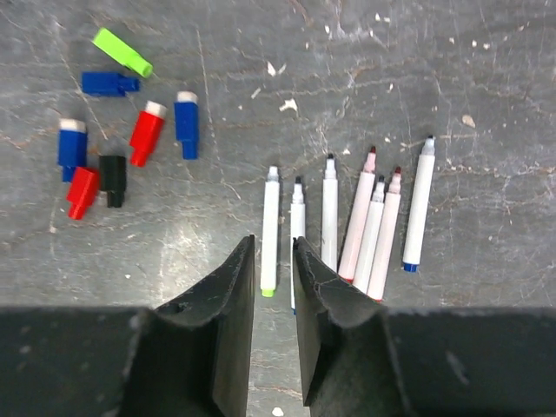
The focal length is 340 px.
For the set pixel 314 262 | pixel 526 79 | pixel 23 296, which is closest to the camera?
pixel 314 262

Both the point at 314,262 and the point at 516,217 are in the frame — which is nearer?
the point at 314,262

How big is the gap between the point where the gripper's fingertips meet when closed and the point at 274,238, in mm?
64

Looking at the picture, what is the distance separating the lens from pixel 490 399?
3.0cm

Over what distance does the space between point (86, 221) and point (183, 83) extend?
0.369 feet

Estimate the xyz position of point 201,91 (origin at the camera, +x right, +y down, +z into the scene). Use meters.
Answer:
(-0.049, -0.075, 0.216)

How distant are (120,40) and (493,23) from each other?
0.23 meters

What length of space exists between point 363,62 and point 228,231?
137 mm

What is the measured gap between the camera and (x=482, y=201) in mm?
211

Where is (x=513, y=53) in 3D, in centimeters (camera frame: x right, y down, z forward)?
(14.4, -9.5, 20.4)

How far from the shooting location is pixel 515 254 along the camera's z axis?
212mm

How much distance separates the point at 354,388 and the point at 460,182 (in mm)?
196

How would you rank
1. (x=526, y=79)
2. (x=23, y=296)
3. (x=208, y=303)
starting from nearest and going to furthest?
1. (x=208, y=303)
2. (x=526, y=79)
3. (x=23, y=296)

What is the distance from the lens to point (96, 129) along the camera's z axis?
0.728 ft

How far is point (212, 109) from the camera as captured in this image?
0.22m

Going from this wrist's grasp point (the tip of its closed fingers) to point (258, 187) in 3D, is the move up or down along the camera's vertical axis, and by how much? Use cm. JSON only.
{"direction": "up", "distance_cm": 3.1}

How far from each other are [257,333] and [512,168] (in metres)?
0.19

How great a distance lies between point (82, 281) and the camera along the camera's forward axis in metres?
0.23

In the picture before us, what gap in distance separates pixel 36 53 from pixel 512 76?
304mm

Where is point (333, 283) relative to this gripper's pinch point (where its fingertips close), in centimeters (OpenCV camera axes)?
(1.7, 0.4, -5.6)

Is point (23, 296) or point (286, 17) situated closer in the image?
point (286, 17)

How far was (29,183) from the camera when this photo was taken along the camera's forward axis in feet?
0.74

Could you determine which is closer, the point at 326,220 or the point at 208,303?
the point at 208,303

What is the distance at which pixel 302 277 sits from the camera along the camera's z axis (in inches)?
3.90

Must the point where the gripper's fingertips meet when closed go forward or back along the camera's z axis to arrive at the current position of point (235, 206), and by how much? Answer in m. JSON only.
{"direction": "forward", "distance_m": 0.070}

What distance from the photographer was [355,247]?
0.21 meters

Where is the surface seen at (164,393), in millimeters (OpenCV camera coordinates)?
(-13, 21, 38)
